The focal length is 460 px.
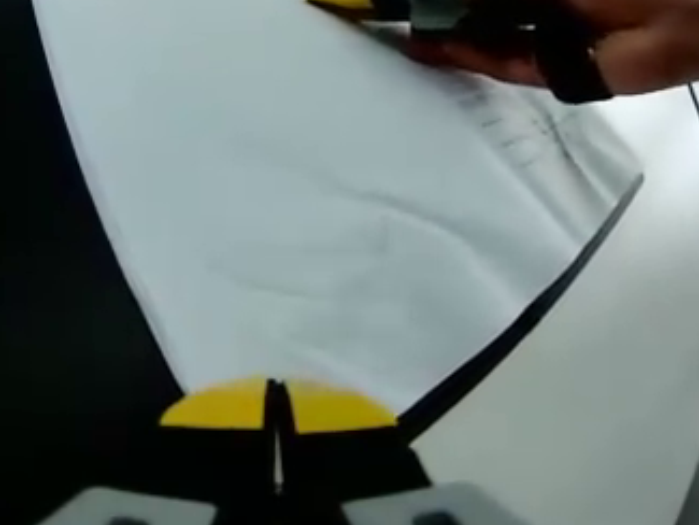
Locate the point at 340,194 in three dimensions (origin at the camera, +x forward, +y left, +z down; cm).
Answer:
(17.8, 0.3, -2.7)

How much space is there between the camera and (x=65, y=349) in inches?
4.36

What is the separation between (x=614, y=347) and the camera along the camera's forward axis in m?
0.202

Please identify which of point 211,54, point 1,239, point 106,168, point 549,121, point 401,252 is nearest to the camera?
point 1,239

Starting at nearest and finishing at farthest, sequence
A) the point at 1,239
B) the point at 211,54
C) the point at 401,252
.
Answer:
the point at 1,239, the point at 401,252, the point at 211,54

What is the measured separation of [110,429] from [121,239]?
63mm

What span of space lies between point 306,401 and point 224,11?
22.3 centimetres

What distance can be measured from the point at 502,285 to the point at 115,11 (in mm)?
240

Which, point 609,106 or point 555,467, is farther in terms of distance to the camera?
point 609,106

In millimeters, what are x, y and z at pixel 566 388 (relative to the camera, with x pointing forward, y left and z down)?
(176, -94, 57)

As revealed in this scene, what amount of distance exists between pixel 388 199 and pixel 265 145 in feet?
0.181

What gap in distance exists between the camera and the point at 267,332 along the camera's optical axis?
13.8cm

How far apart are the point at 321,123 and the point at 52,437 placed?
0.165 meters

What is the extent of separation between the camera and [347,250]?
6.48 inches

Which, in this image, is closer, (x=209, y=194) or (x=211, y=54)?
(x=209, y=194)

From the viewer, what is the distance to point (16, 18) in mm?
169

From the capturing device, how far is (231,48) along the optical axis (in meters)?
0.208

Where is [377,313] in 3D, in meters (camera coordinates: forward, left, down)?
(0.156, -0.010, 0.017)

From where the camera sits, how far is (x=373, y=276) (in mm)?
163

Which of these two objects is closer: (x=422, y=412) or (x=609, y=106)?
(x=422, y=412)

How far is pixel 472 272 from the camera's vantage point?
0.588 ft

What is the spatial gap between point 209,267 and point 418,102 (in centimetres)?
15.2

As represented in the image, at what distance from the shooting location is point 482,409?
156mm
